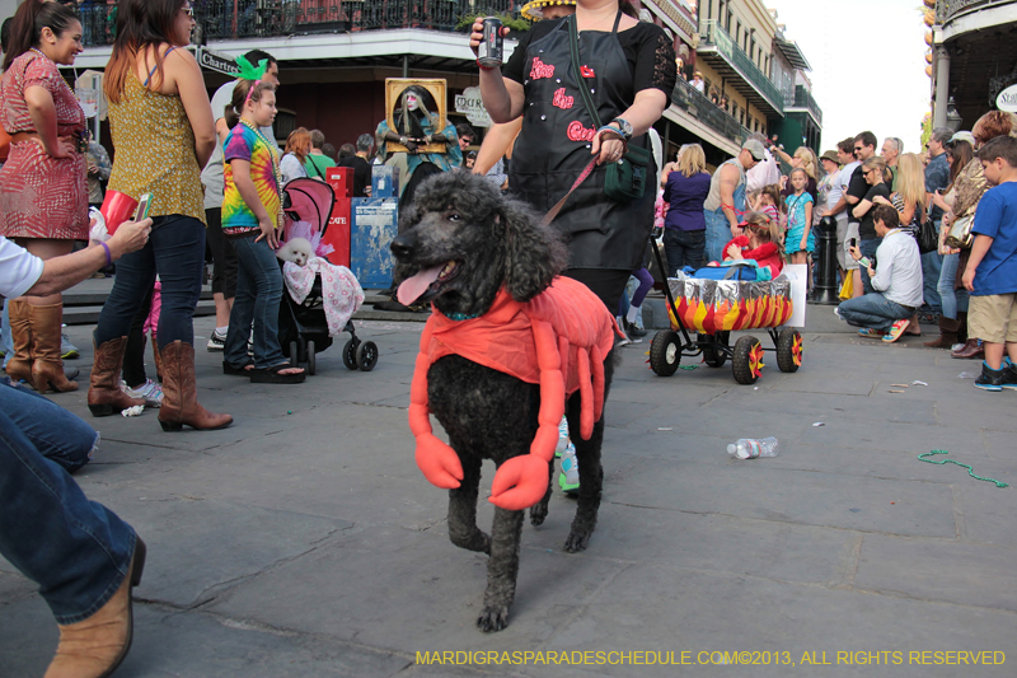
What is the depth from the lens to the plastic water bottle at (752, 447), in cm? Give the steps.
Edge pixels: (726, 450), (778, 446)
True size across the line of sight ~ 25.8 cm
Apparent size = sqrt((778 - 726)**2 + (450 - 446)**2) = 52 px
Focal length ~ 830 px
Depth = focal length * true size / apparent size = 830 * 25.8 / 52 = 411.8 cm
